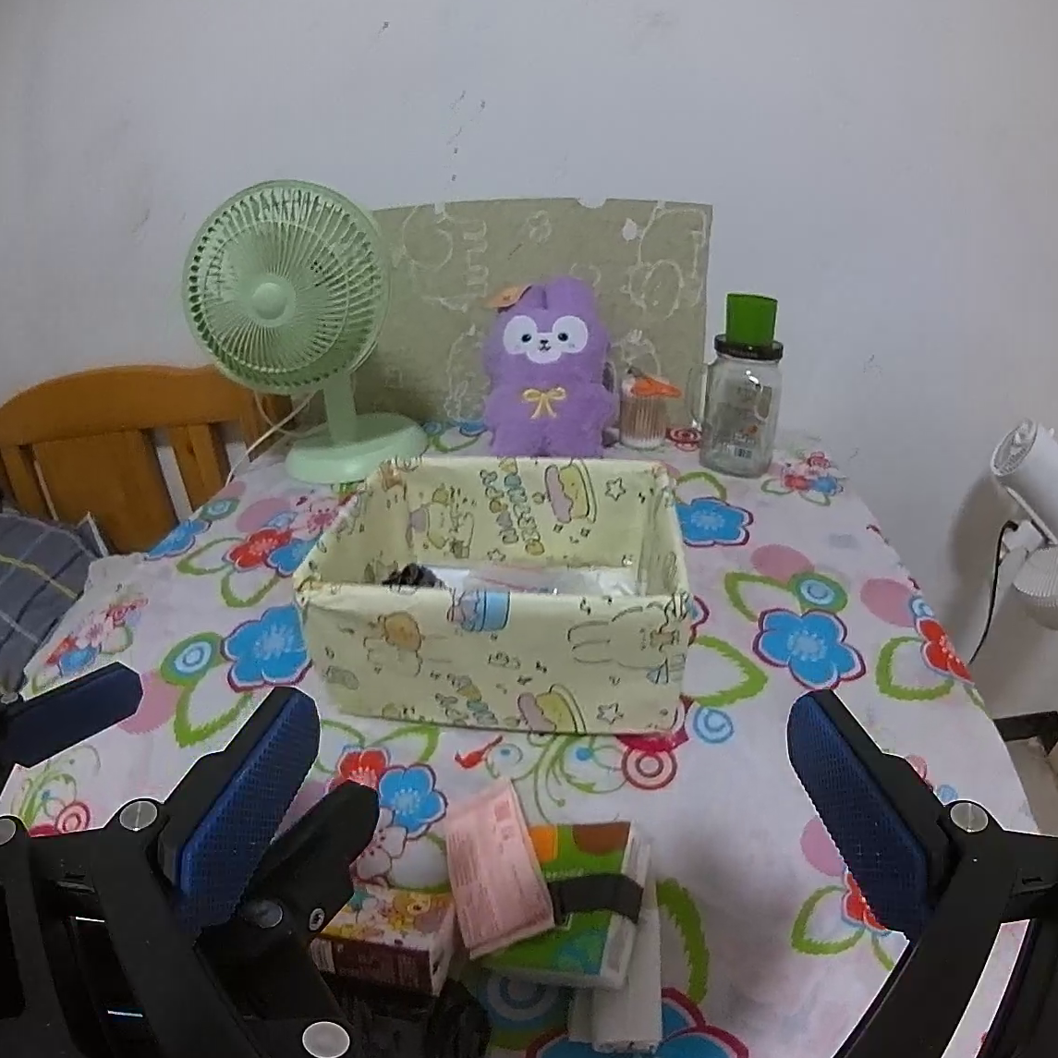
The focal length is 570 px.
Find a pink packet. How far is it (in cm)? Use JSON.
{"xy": [496, 868], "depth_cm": 21.0}
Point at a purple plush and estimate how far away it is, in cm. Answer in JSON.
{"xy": [546, 370], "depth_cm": 57.7}
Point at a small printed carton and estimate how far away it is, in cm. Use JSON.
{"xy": [391, 932], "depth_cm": 16.7}
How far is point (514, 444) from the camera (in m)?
0.59
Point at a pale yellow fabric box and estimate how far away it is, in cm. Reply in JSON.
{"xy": [501, 655], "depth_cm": 26.8}
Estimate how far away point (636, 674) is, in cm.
27.2
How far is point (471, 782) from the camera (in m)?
0.28
